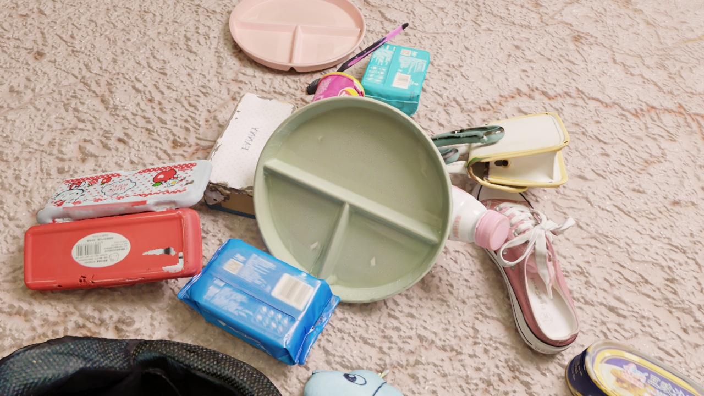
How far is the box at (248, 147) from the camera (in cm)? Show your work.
Edge pixels: (265, 97), (222, 211)
Actual span ≈ 16.1 cm
Span in the image = √((265 − 222)² + (211 − 97)²) = 122 px
Focal length ≈ 500 px
Distance = focal length × actual span ÷ span in the image = 500 × 16.1 ÷ 122 = 66.0 cm
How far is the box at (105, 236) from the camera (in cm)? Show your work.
Edge pixels: (24, 240), (200, 220)
Actual span ≈ 19.9 cm
Span in the image = √((200 − 24)² + (240 − 220)²) = 177 px
Distance = focal length × actual span ÷ span in the image = 500 × 19.9 ÷ 177 = 56.2 cm
